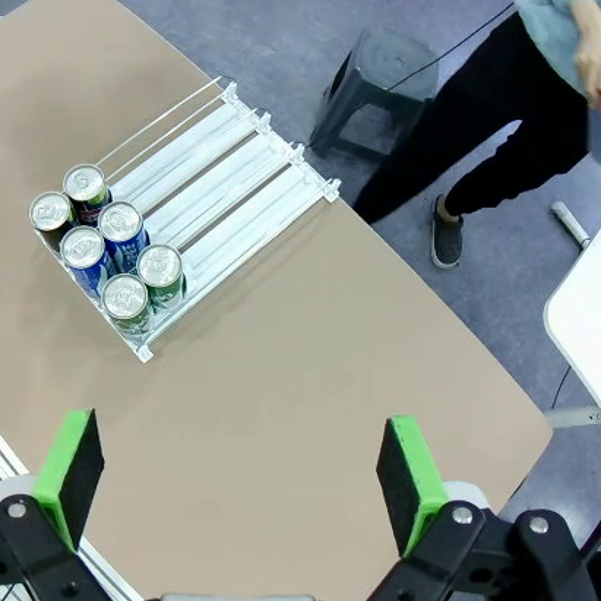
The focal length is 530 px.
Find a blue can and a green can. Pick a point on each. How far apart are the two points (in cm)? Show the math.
Blue can: pixel (120, 221), depth ~ 59.8 cm
Green can: pixel (160, 266), depth ~ 58.6 cm
Difference in the image plane ~ 7.2 cm
Depth difference = 59.8 - 58.6 = 1.2 cm
Straight-line distance = sqrt(difference in the image plane**2 + depth difference**2) = sqrt(7.2**2 + 1.2**2) = 7.3 cm
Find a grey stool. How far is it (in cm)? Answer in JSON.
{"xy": [383, 57], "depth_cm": 144.8}
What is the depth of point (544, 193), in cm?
186.7
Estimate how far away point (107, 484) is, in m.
0.645
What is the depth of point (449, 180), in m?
1.849
